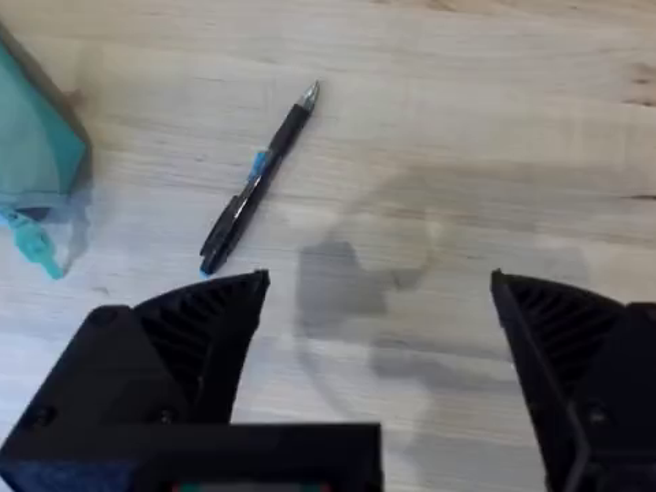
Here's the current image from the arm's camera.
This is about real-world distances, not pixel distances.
What's the spatial distance between the point at (484, 313) and the point at (73, 22)?
Answer:
approx. 33.6 centimeters
what is distance of the point at (182, 40) to the camera
Answer:
approx. 34.0 centimeters
Tell me the distance from the viewpoint to the point at (576, 182).
Answer:
approx. 31.5 centimeters
depth from camera for the point at (67, 272)
Answer:
approx. 36.2 centimeters
Can you tell if the point at (484, 313) is more than 14 centimeters away from the camera?
Answer:
yes
What's the distance between the point at (67, 272) and the point at (308, 153)?
Answer:
approx. 18.5 centimeters
I'm wondering how far the point at (182, 40) is from the point at (576, 182).
Answer:
approx. 27.6 centimeters
Quick one: depth of the point at (73, 22)?
Answer:
approx. 34.7 centimeters
